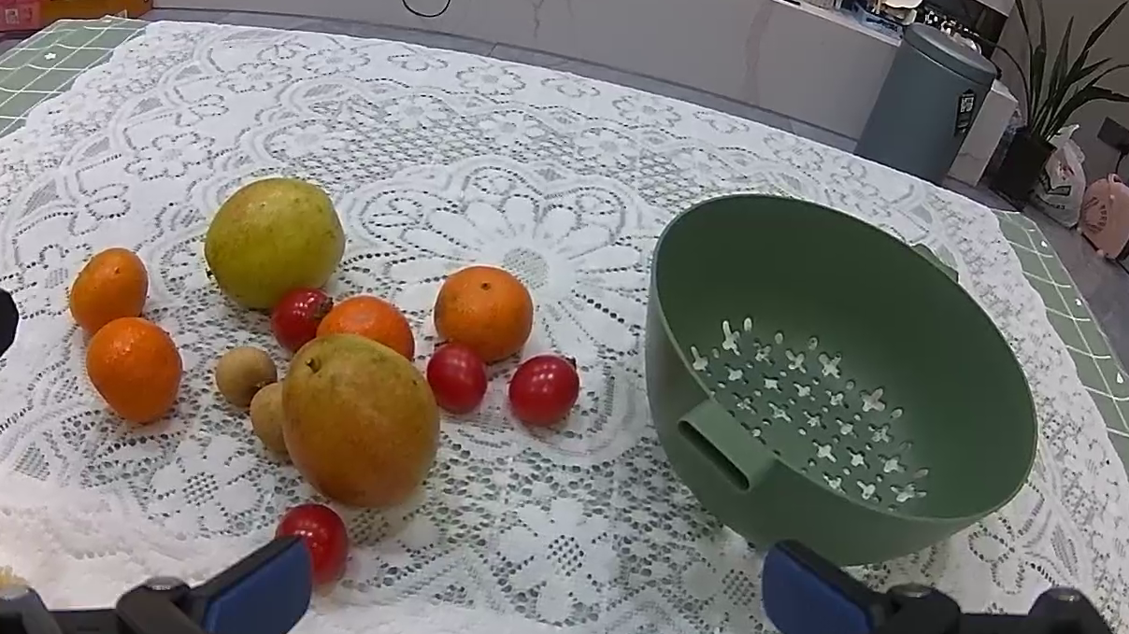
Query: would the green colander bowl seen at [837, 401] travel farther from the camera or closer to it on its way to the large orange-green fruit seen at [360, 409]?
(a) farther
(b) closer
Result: (b) closer
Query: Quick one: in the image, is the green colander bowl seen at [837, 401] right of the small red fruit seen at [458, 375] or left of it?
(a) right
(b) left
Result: (a) right
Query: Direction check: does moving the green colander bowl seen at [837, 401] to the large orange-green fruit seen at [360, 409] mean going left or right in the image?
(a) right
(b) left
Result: (b) left
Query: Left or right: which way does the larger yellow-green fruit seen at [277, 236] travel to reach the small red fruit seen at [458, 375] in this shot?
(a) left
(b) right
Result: (b) right
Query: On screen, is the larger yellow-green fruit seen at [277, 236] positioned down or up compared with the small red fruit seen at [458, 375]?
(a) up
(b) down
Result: (a) up
